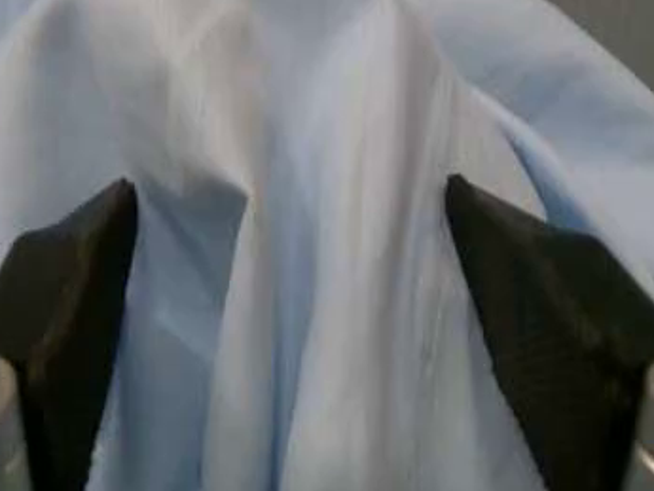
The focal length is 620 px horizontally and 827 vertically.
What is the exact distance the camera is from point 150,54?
0.13 metres

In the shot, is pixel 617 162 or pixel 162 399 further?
pixel 617 162

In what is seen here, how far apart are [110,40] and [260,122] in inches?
1.40

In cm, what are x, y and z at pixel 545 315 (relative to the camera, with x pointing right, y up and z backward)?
(3.6, -0.9, -11.1)

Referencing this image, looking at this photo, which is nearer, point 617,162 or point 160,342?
point 160,342

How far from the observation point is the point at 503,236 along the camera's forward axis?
123mm

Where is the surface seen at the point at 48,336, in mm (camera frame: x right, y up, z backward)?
(-43, -11, -91)

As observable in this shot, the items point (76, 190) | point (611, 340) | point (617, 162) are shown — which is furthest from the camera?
point (617, 162)

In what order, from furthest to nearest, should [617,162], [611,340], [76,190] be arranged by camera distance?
[617,162] → [76,190] → [611,340]

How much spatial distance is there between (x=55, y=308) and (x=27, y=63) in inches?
2.25

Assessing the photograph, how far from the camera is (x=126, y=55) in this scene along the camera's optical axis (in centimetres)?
12.8

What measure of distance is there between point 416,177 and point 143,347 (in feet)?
0.22

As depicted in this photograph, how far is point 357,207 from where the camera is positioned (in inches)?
5.03

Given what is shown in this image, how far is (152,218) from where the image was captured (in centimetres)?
13.6

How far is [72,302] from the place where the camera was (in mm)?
98

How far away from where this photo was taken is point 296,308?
13.1 centimetres

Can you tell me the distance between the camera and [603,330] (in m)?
0.10

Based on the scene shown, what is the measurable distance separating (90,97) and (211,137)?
3.3 centimetres

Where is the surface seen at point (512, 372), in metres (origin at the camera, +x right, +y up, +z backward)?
(0.035, -0.018, -0.124)

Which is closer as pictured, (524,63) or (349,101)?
(349,101)

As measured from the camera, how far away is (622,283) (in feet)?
0.37

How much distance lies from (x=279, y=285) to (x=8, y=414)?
62 mm

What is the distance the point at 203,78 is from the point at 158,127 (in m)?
0.01
